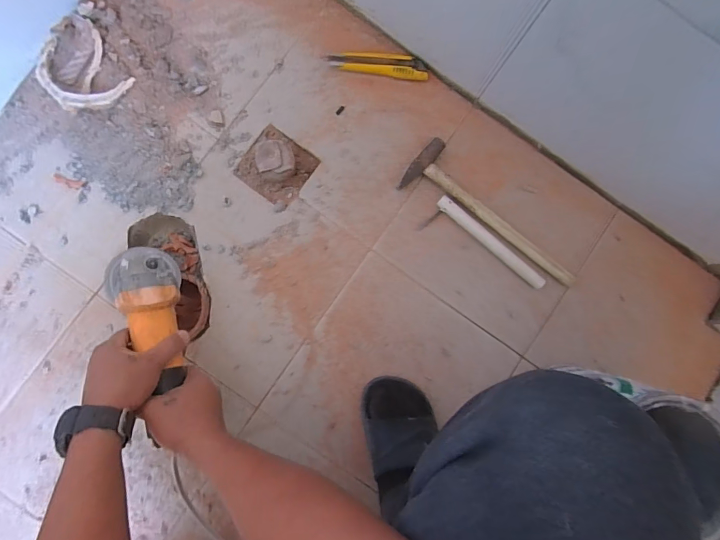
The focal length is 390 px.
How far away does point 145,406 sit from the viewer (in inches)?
17.25

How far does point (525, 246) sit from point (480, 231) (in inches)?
3.09

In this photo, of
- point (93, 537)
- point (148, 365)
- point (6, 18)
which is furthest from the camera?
point (6, 18)

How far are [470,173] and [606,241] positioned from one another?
10.00 inches

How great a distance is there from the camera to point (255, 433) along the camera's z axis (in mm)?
591

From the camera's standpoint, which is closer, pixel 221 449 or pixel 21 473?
pixel 221 449

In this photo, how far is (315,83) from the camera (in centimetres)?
64.0

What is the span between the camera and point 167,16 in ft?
2.067

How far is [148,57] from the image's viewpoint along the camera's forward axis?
0.614m

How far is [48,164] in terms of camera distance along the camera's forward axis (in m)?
0.600

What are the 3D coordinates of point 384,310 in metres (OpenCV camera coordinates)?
(0.039, 0.064, 0.612)

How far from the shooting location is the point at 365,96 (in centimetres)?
64.2

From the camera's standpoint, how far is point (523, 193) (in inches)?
24.92

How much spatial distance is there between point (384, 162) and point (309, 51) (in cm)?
22.4

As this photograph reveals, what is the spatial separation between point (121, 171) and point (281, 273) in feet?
0.957

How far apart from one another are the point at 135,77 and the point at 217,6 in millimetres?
183

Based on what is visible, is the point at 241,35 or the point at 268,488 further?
the point at 241,35

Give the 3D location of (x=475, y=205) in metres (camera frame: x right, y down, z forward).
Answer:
(0.184, -0.102, 0.615)

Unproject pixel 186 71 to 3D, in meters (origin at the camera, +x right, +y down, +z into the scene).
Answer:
(-0.277, -0.318, 0.622)

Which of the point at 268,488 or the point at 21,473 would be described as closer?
the point at 268,488

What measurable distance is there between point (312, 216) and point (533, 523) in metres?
0.502

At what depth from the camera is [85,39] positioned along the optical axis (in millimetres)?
600

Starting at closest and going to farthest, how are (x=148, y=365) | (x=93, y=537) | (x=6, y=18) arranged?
1. (x=93, y=537)
2. (x=148, y=365)
3. (x=6, y=18)
